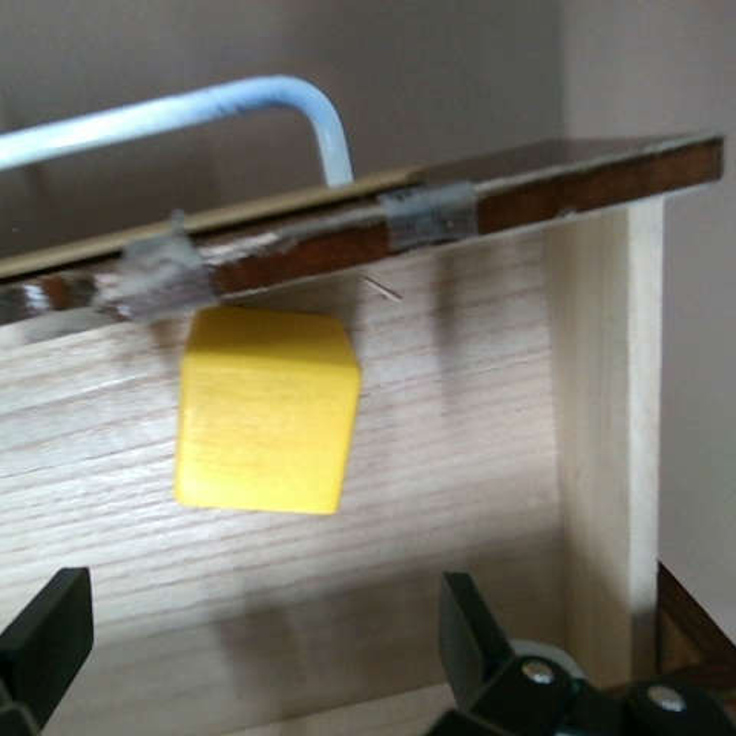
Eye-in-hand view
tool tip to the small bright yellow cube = 0.06 meters
